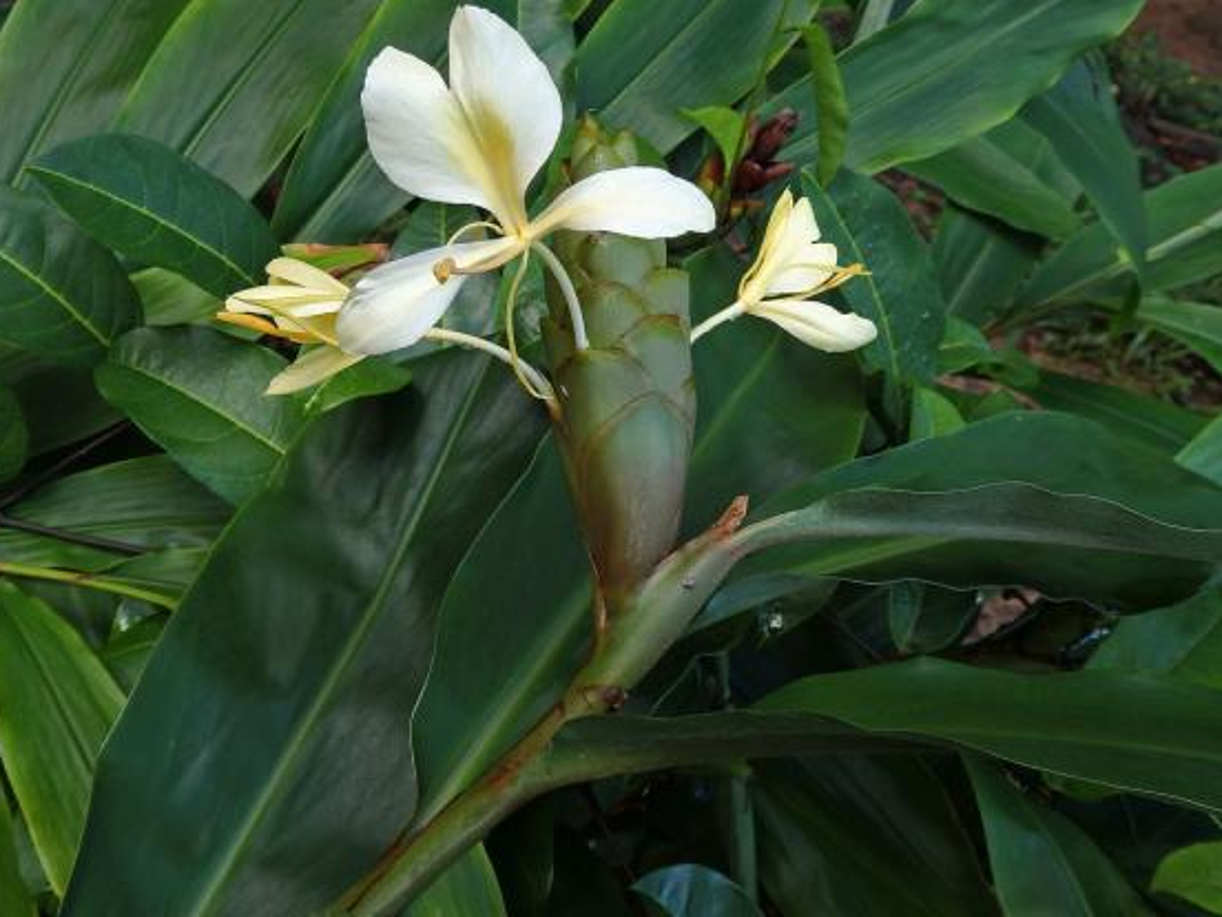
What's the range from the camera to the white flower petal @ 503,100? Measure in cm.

About 54.3 centimetres.

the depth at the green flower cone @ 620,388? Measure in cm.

Looks like 56.9 centimetres.

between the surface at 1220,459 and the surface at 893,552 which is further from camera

The more distant is the surface at 1220,459.

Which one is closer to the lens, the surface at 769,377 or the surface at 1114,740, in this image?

The surface at 1114,740 is closer.

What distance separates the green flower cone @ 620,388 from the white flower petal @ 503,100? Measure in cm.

approx 8.8 centimetres

